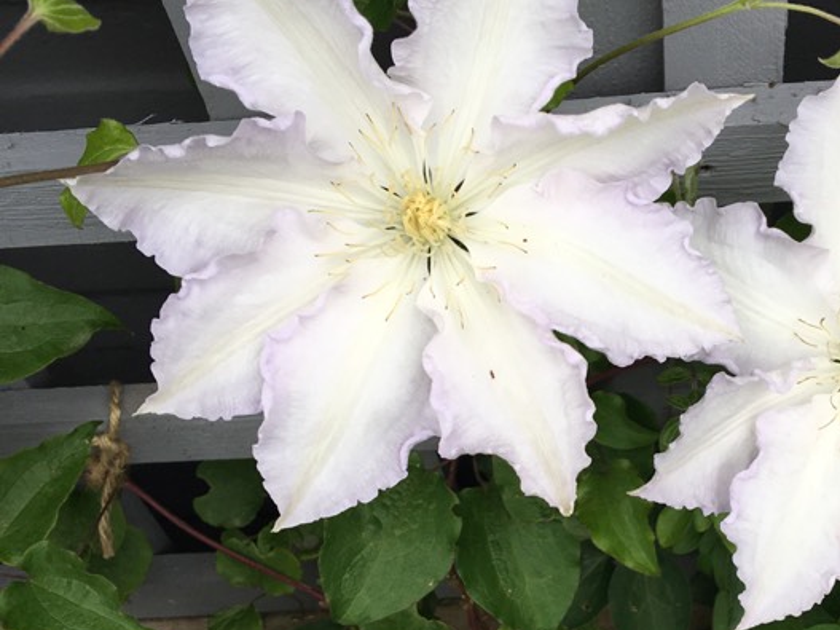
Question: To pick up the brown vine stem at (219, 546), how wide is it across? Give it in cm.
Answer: Approximately 0.3 cm.

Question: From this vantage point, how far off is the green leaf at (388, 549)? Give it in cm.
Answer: Approximately 48.1 cm.

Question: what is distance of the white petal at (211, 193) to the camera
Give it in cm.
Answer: Approximately 40.0 cm.

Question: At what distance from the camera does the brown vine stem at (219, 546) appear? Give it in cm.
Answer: Approximately 53.8 cm.

